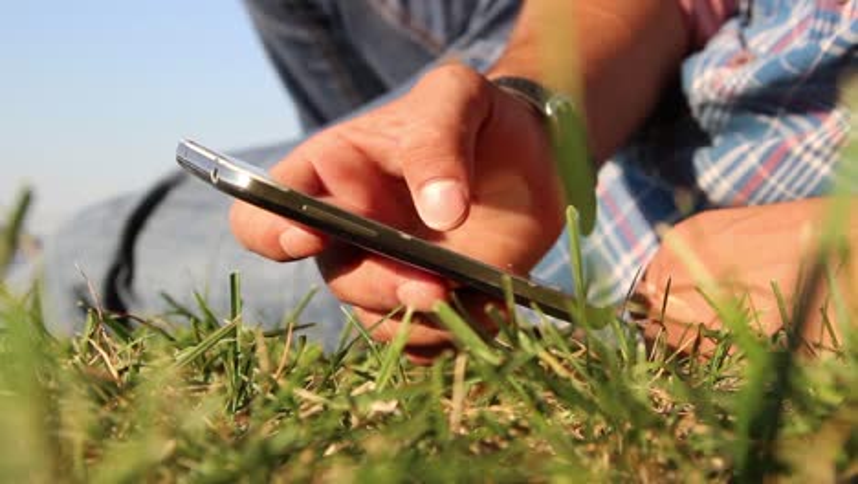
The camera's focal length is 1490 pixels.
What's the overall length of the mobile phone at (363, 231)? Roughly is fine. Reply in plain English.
Approximately 14 centimeters.
